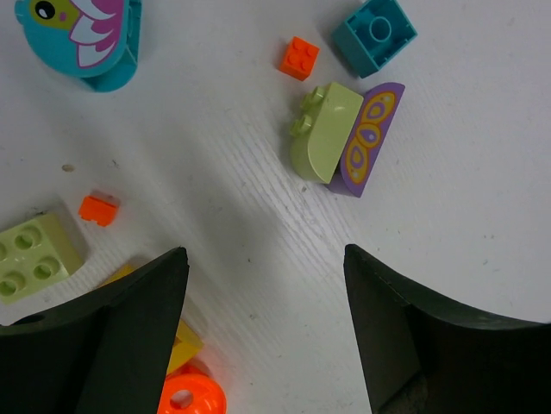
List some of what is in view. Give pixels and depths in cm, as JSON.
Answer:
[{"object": "small orange brick", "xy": [297, 58], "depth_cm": 18.0}, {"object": "teal brick", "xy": [375, 34], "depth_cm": 18.8}, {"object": "purple butterfly brick", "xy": [369, 139], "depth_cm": 17.5}, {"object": "lime curved brick", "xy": [323, 129], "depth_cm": 16.8}]

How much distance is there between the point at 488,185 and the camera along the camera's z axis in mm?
234

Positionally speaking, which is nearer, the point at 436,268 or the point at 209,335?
the point at 209,335

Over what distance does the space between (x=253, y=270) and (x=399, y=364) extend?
5.03 inches

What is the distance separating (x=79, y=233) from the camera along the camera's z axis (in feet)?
0.582

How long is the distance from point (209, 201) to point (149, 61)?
0.079 metres

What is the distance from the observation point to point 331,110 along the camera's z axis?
168 mm

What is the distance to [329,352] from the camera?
0.220m

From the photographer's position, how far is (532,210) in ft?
0.806

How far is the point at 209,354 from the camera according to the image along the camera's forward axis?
0.202 m

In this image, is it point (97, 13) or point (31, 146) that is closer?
point (97, 13)

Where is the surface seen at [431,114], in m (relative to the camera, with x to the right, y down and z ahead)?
(0.100, -0.059, 0.217)

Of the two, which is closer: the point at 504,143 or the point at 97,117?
the point at 97,117

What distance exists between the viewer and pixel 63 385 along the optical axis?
0.211 feet

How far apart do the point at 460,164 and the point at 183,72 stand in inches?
7.23

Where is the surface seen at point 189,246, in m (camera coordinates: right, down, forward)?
(-0.048, 0.022, 0.191)

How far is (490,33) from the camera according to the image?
0.219 m

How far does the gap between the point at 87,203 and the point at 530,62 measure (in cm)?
29.2
